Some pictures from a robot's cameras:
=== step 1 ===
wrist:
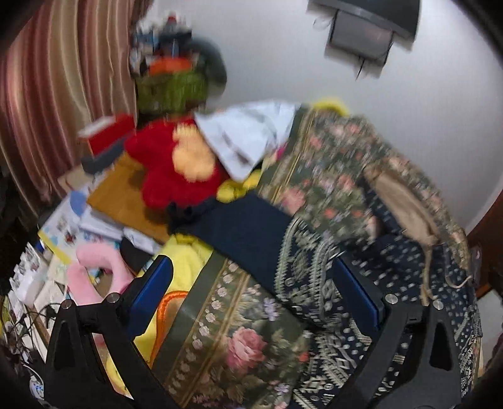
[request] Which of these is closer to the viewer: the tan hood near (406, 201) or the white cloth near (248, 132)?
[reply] the tan hood
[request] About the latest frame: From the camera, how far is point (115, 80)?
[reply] 92.2 centimetres
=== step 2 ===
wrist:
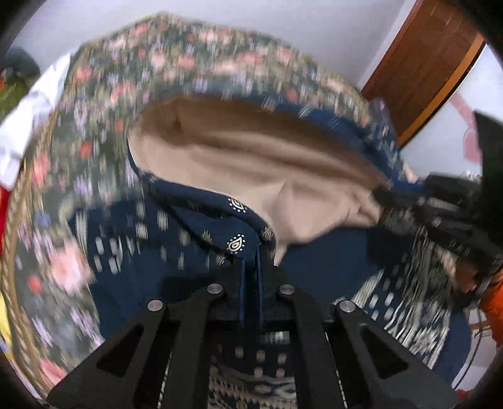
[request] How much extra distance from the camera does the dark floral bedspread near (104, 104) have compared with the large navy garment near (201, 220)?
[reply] 9.0 centimetres
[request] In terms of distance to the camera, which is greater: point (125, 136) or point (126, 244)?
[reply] point (125, 136)
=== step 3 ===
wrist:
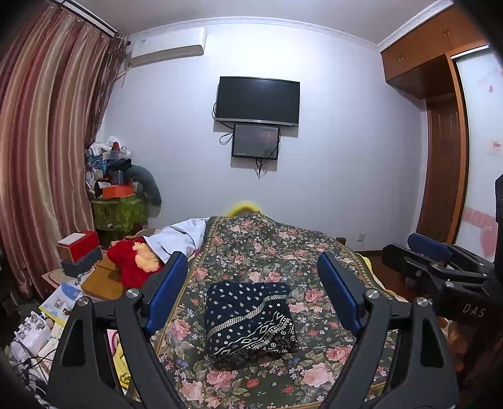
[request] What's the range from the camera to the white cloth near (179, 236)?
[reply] 87.3 centimetres
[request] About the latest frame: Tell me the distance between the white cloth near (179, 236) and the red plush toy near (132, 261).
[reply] 30.1 centimetres
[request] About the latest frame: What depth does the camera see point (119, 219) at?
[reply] 135.5 centimetres
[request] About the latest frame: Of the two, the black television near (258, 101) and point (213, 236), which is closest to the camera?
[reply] point (213, 236)
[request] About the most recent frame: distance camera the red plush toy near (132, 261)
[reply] 59.3 centimetres
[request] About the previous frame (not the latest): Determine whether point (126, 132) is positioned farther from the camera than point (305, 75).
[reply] no
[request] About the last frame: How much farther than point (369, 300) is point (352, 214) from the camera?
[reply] 176.5 centimetres
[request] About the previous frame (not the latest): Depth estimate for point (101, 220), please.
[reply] 17.6 centimetres
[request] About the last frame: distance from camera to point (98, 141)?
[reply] 155.4 centimetres
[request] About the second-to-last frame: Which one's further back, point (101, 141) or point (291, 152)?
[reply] point (101, 141)
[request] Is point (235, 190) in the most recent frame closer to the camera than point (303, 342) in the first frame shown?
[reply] no
